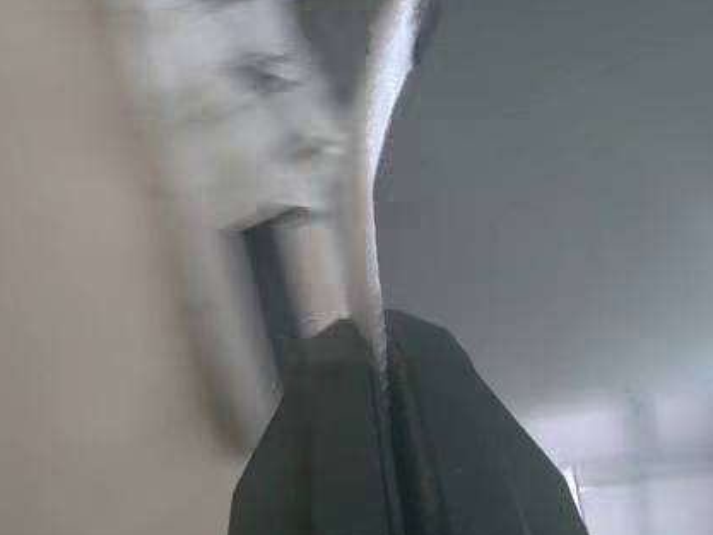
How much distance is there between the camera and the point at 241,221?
27.7 cm

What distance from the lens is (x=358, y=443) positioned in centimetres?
6.4

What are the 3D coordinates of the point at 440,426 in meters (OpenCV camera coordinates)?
(0.008, 0.016, 0.067)

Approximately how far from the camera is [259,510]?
0.199 feet

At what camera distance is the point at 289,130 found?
0.285 meters

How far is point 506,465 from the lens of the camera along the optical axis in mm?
64

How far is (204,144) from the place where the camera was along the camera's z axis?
272 millimetres

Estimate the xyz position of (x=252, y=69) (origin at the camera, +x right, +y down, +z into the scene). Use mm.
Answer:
(-43, -82, 281)

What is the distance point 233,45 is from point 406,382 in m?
0.236

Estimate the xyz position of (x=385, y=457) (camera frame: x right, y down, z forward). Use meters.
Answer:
(0.003, 0.018, 0.064)

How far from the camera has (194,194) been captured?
0.274 metres

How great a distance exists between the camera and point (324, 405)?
0.224 ft

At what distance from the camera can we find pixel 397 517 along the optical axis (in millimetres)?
60
